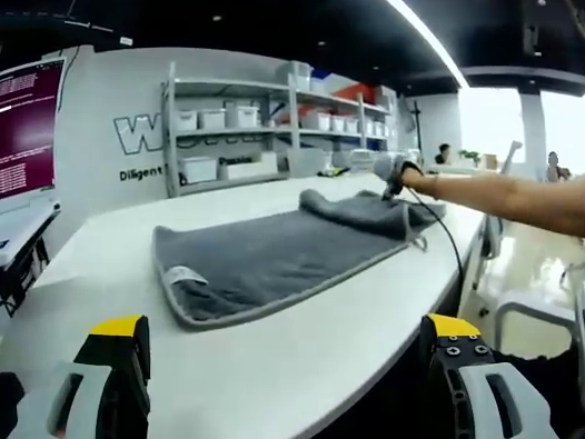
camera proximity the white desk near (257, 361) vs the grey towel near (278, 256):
the white desk
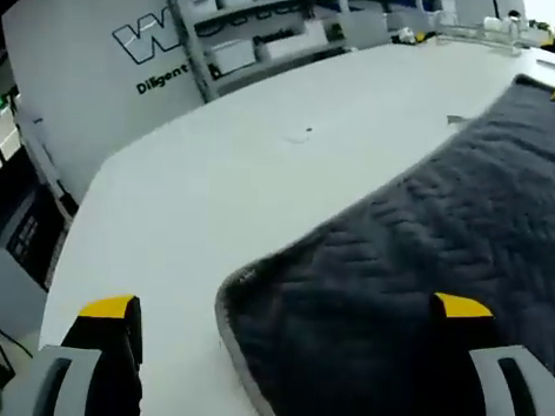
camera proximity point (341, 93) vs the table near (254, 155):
the table near (254, 155)
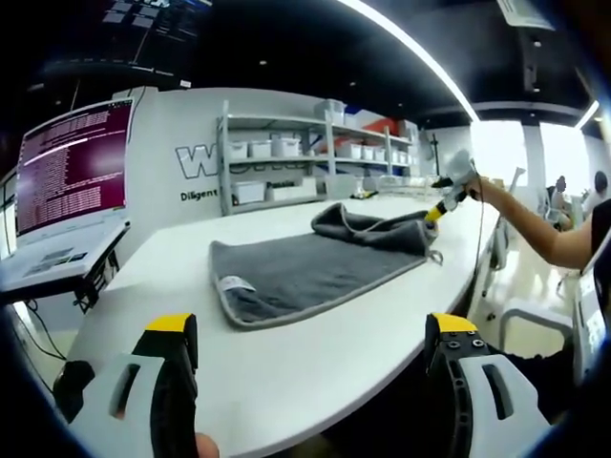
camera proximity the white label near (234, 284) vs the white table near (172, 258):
the white label
